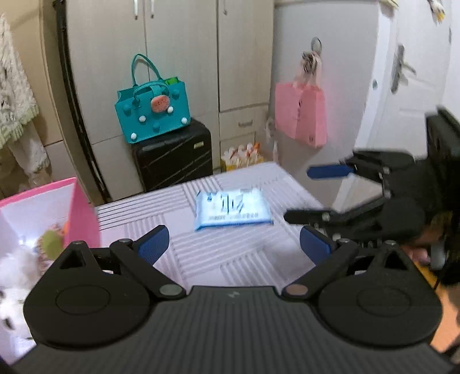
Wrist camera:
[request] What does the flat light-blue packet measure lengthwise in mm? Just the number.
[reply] 131
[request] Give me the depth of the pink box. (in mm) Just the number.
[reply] 260
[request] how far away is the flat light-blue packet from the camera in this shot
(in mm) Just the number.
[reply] 360
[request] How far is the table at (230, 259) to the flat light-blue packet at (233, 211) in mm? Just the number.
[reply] 86
